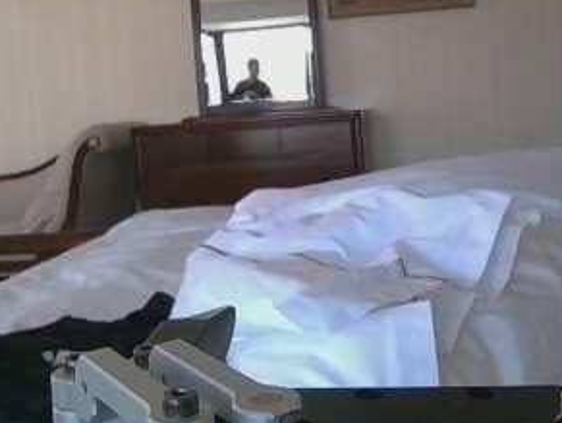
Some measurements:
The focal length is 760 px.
The point at (184, 4) or the point at (425, 325), which one's closer?
Answer: point at (425, 325)
how far away is the point at (414, 197) from the camera in this shot
[metres]
Answer: 0.884
Estimate the distance that separates the point at (365, 348) and the point at (549, 29). [metres]
Answer: 3.626
Need the farther of the point at (279, 325) and the point at (549, 29) from the camera.
Answer: point at (549, 29)
The point at (365, 348) is how far from the camera? [metres]
Answer: 0.661
What is the distance between the point at (184, 4) and the point at (279, 325), measured point to point? [metres]
Answer: 3.755
